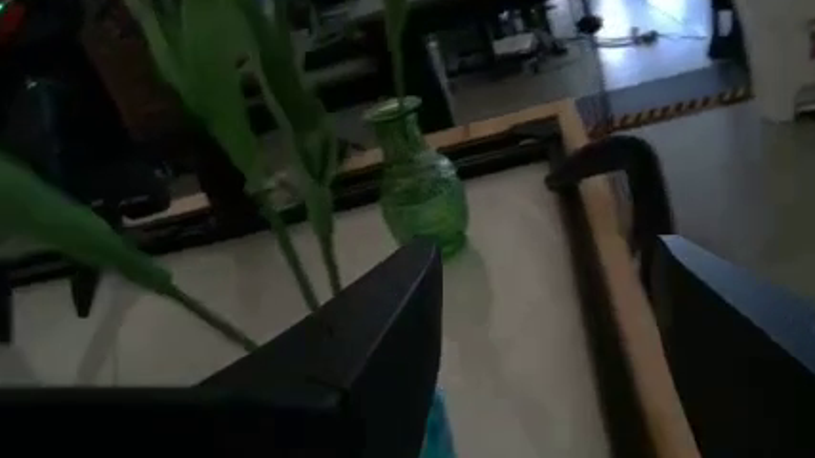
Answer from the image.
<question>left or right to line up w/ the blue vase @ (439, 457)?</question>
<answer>Left.</answer>
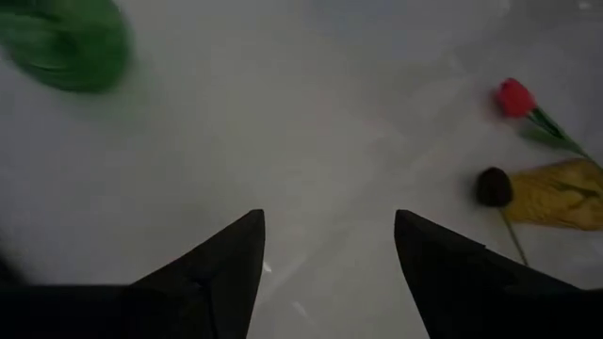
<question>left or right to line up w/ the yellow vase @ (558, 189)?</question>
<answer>Right.</answer>
